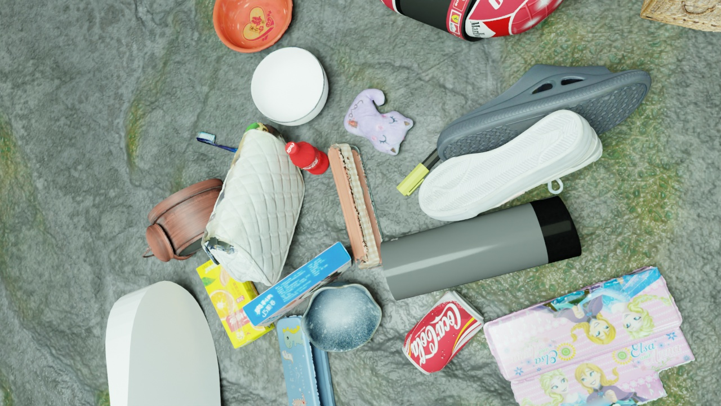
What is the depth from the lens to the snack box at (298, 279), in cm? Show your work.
Edges: (249, 320), (347, 252)
Real size parallel to the image plane ≈ 16.4 cm
Size in pixels = √((347 - 249)² + (320 - 252)²) = 119 px
Focal length ≈ 520 px
Distance from the camera = focal length × real size / size in pixels = 520 × 16.4 / 119 = 71.7 cm
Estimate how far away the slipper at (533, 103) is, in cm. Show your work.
Edges: (451, 122), (649, 87)
Real size parallel to the image plane ≈ 26.5 cm
Size in pixels = √((649 - 451)² + (122 - 87)²) = 201 px
Distance from the camera = focal length × real size / size in pixels = 520 × 26.5 / 201 = 68.6 cm
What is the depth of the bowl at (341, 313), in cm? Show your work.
Edges: (301, 317), (381, 317)
Real size parallel to the image plane ≈ 11.2 cm
Size in pixels = 381 - 301 = 80 px
Distance from the camera = focal length × real size / size in pixels = 520 × 11.2 / 80 = 72.8 cm
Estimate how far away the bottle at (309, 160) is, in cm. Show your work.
Edges: (286, 144), (326, 169)
Real size parallel to the image plane ≈ 6.7 cm
Size in pixels = √((326 - 286)² + (169 - 144)²) = 47 px
Distance from the camera = focal length × real size / size in pixels = 520 × 6.7 / 47 = 74.1 cm
